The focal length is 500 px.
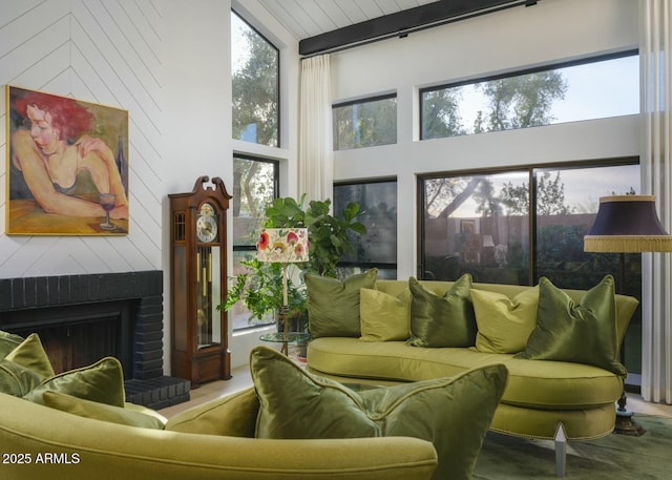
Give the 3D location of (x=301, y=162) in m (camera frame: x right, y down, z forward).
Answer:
(-0.39, -0.89, 5.76)

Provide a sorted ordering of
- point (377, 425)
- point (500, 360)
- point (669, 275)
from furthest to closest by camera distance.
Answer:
point (669, 275) → point (500, 360) → point (377, 425)

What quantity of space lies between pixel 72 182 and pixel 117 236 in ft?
1.74

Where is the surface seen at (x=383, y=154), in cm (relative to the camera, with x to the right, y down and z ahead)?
(51, -91, 535)

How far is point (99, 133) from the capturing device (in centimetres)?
379

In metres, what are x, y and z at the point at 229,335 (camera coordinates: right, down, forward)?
(-1.05, 0.94, 4.92)

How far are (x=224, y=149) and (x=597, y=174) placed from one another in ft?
11.1

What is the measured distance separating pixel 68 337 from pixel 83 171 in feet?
4.01

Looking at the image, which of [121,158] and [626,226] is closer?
[626,226]

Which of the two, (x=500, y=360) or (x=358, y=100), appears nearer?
(x=500, y=360)

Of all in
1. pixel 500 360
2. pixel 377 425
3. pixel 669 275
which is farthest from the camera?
pixel 669 275

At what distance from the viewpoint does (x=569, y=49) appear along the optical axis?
4.29 meters

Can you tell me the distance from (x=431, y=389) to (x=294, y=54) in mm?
5360

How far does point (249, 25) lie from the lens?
537 centimetres

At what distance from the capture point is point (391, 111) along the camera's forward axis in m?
5.42

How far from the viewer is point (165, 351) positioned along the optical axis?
428cm

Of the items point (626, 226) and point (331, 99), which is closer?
point (626, 226)

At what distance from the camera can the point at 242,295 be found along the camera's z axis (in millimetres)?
4891

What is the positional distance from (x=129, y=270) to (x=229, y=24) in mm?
2603

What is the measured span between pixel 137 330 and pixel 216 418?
324 cm

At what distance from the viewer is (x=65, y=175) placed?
3.57 meters

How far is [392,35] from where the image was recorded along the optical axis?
5.13m

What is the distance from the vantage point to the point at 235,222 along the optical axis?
513 cm
